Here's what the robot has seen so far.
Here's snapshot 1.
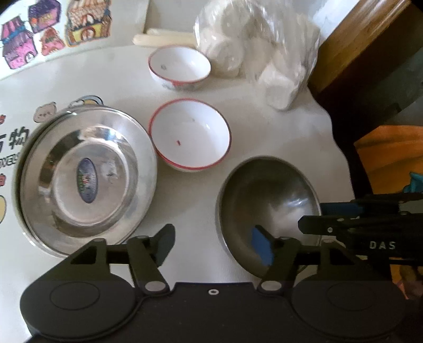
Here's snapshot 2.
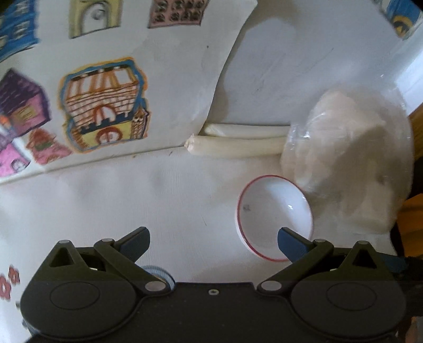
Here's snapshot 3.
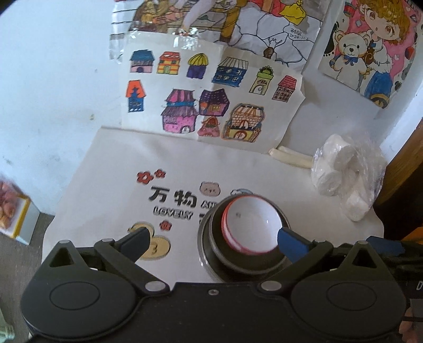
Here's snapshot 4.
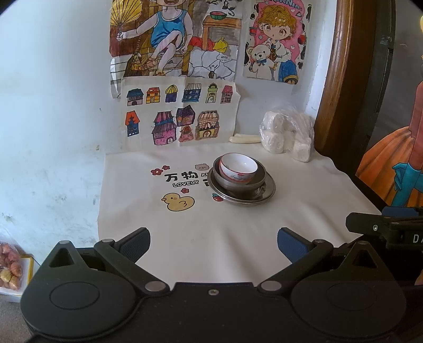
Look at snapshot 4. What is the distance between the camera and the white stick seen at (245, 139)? 27.5 inches
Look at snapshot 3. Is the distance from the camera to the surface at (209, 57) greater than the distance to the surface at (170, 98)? Nope
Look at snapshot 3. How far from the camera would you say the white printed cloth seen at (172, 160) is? 16.0 inches
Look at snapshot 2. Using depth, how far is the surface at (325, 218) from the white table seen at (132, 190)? 9.9 inches
